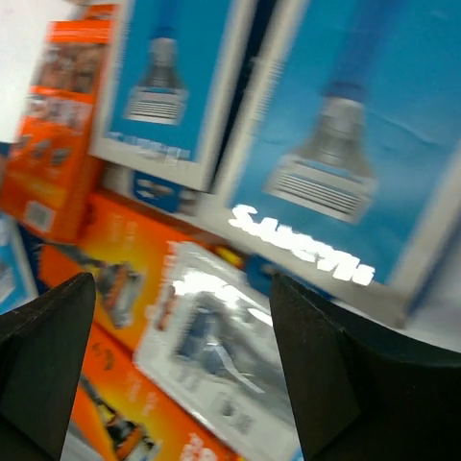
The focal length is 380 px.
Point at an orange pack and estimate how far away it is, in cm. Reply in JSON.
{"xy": [53, 173], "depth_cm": 29.8}
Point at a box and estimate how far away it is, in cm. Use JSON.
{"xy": [358, 154], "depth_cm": 17.0}
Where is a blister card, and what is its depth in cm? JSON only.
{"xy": [208, 350], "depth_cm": 22.5}
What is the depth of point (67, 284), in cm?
12.9
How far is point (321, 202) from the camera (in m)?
0.18
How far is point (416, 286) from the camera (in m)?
0.16
